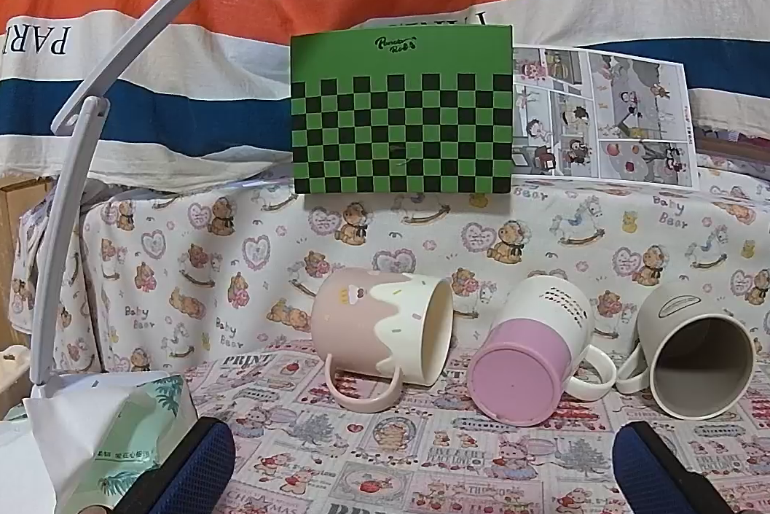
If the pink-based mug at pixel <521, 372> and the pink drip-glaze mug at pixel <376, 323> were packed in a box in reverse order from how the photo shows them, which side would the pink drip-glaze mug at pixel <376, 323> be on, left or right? right
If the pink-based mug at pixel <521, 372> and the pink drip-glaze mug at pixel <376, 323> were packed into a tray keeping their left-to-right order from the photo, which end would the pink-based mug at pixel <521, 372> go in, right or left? right
